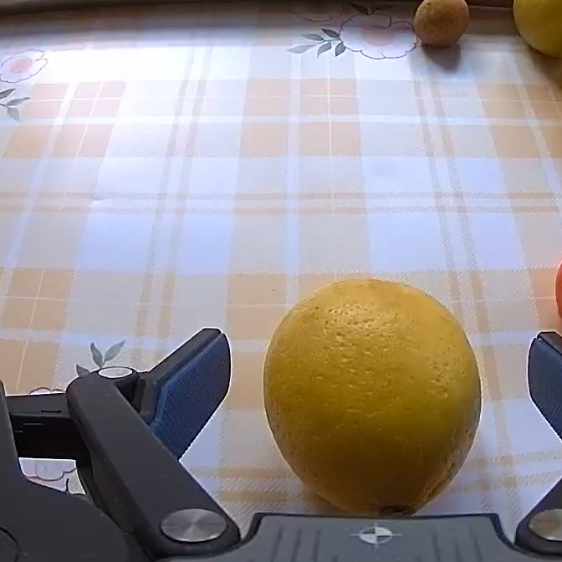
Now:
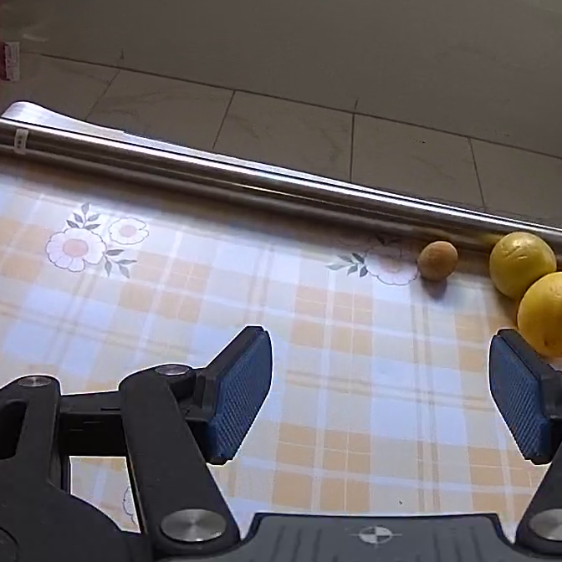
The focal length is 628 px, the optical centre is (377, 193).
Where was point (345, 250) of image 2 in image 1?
[312, 27]
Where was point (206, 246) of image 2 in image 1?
[121, 58]
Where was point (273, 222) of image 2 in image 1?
[210, 14]
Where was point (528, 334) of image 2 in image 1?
out of view
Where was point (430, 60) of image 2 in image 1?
out of view
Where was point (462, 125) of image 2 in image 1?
out of view
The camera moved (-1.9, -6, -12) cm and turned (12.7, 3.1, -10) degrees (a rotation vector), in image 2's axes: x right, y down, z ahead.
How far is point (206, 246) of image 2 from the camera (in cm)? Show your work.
Match in image 1: (121, 58)
Lens distortion: too large to triangulate
Depth by eye: about 40.5 cm
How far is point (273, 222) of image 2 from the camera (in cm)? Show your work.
Match in image 1: (210, 14)
Lens distortion: too large to triangulate
Depth by eye: about 43.9 cm
